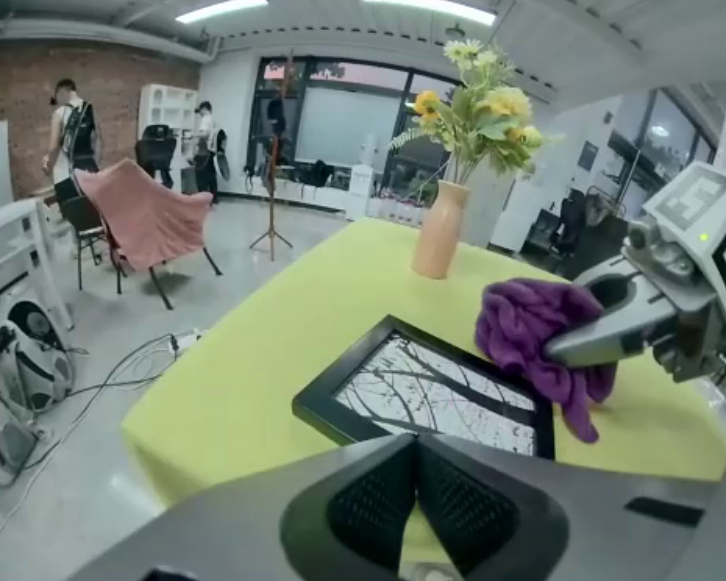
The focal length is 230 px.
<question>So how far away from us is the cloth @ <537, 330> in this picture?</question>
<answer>about 0.15 m</answer>
